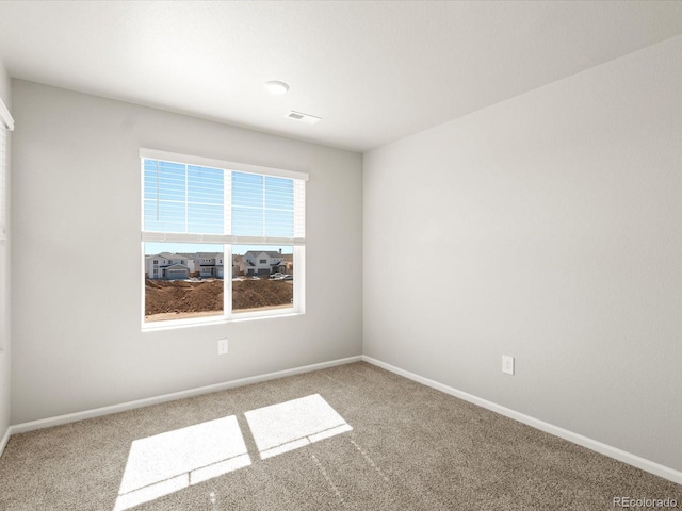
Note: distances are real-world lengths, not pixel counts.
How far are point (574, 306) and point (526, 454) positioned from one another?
3.25 feet

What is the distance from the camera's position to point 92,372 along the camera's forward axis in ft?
8.98

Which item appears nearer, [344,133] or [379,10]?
[379,10]

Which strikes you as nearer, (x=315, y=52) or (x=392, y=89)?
(x=315, y=52)

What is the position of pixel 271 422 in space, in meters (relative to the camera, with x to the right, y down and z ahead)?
(-0.51, 1.23, 2.67)

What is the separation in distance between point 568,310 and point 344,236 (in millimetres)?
2319

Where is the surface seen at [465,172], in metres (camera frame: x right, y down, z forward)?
(1.07, -0.71, 3.12)

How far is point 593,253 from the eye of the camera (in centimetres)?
231

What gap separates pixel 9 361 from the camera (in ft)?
7.98

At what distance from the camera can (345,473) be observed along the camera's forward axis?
80.5 inches

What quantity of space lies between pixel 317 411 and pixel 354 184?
8.10 ft

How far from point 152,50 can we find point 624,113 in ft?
9.30

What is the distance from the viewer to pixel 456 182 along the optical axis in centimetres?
320

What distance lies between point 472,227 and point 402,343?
4.66 feet

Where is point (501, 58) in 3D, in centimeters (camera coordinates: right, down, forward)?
(97, -120, 220)

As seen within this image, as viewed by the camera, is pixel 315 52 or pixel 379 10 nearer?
pixel 379 10

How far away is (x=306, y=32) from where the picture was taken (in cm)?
197

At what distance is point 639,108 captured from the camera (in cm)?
212

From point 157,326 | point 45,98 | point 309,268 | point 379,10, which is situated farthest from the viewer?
point 309,268

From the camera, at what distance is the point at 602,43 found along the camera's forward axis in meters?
2.04

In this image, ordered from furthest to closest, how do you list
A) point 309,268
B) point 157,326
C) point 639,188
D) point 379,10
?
point 309,268, point 157,326, point 639,188, point 379,10

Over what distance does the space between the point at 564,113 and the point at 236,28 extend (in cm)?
215

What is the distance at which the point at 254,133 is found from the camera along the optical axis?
3516 mm
